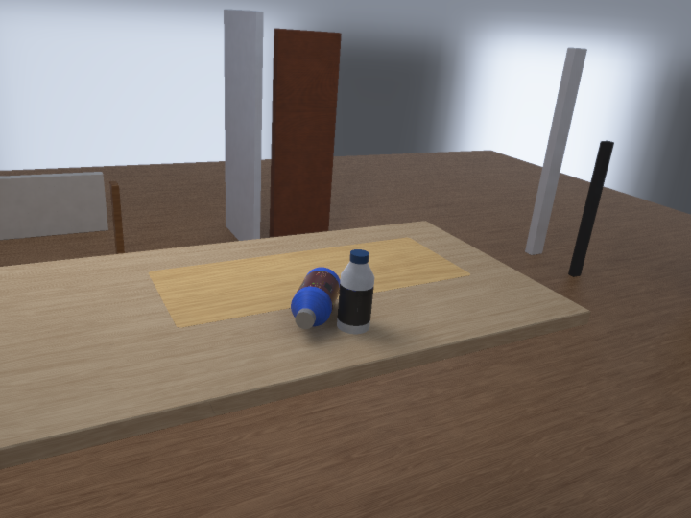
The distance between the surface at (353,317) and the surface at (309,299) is 3.0 in.
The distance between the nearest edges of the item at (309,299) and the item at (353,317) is 0.3 in.
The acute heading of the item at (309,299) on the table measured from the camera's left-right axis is 80 deg.
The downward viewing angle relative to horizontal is 22 deg.
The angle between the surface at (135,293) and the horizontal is 0 deg.
